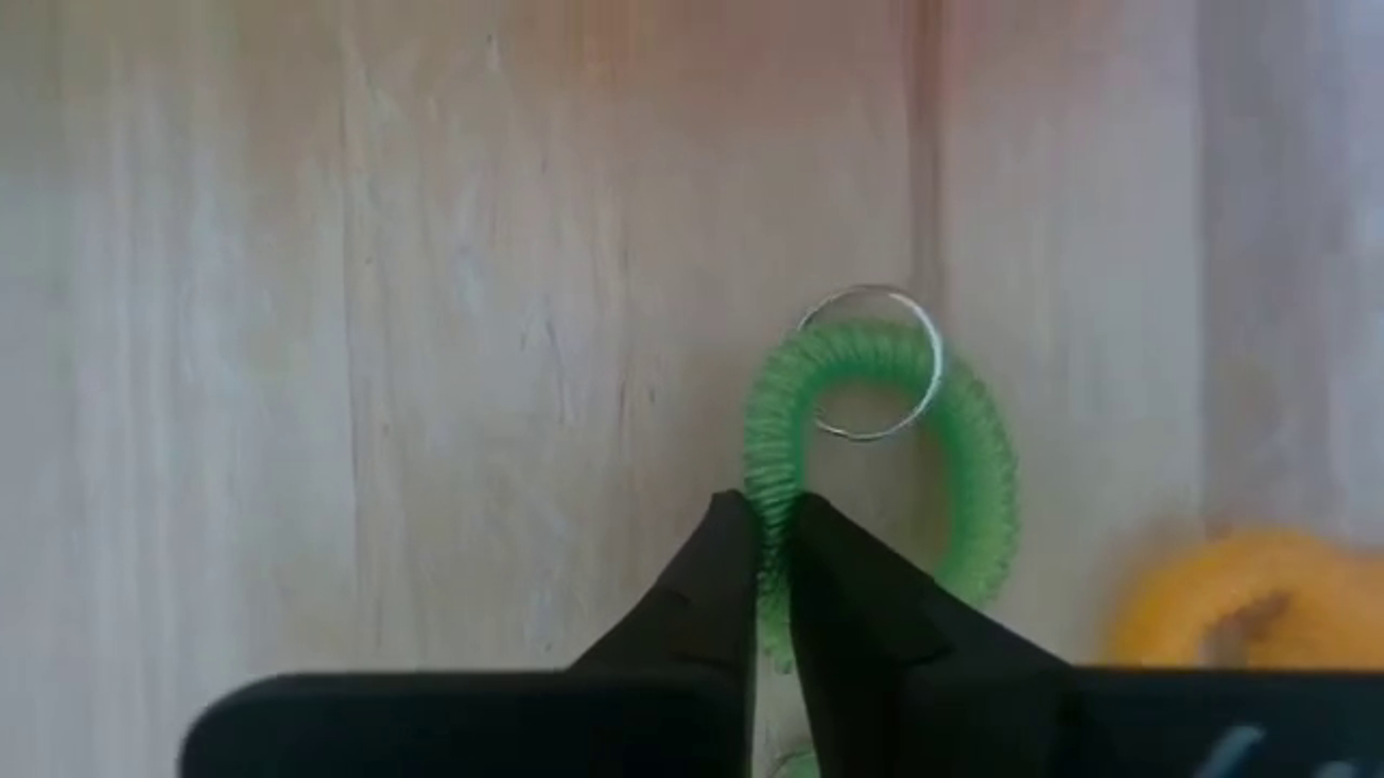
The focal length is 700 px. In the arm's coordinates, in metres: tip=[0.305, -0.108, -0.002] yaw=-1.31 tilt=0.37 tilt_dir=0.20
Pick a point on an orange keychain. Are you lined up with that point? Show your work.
Orange keychain: at (1270, 565)
Spot straight below the gripper: (757, 510)
Gap right in the picture ~ 0.084 m
Gap up in the picture ~ -0.008 m
Picture right, in the arm's axes = (cos(yaw), sin(yaw)) = (cos(-1.31), sin(-1.31)) = (0.258, -0.966)
Picture up, in the arm's axes = (-sin(yaw), cos(yaw)) = (0.966, 0.258)
Move = gap right * picture right + gap up * picture up = 0.084 * (0.258, -0.966) + (-0.008) * (0.966, 0.258) = (0.014, -0.083) m
Target = tip + move = (0.305, -0.108) + (0.014, -0.083) = (0.319, -0.191) m
Length of the move = sqrt(0.014**2 + (-0.083)**2) = 0.084 m
Lined up (within 0.02 m)? 0.084 >= 0.02, so no
